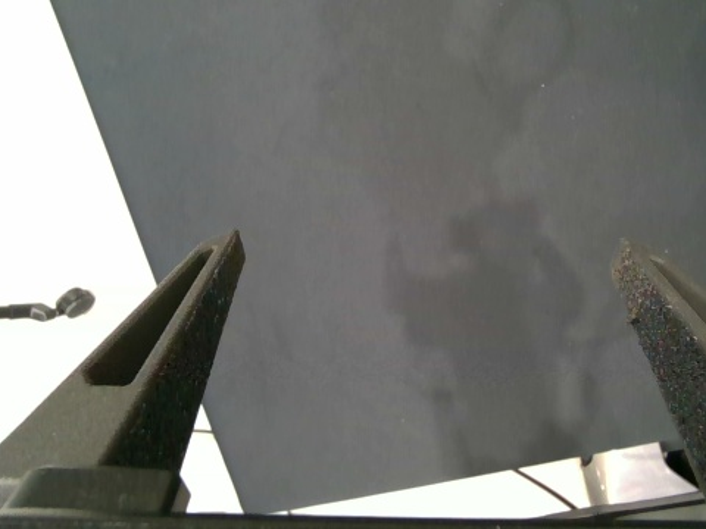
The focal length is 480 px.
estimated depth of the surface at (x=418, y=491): 0.365 metres
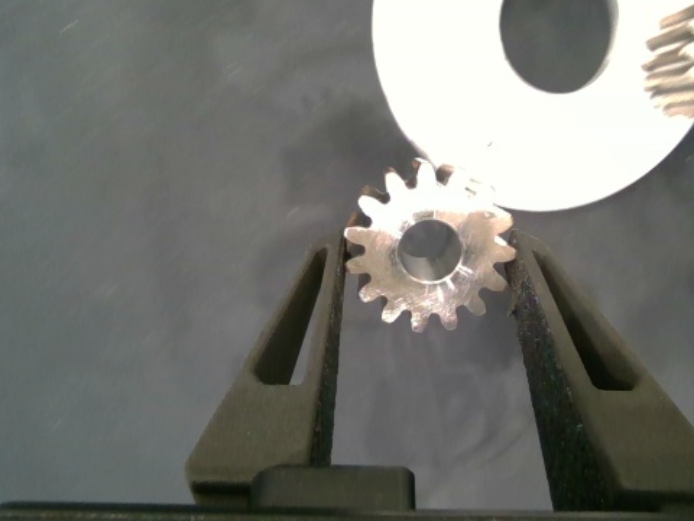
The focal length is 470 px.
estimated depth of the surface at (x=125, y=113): 0.184 metres
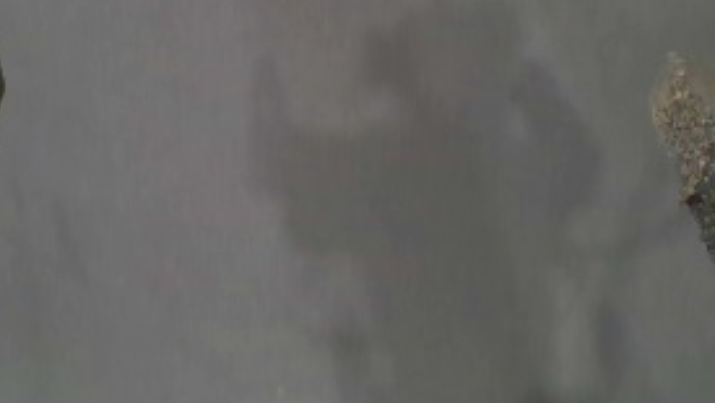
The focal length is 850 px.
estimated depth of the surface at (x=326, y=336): 0.367 metres
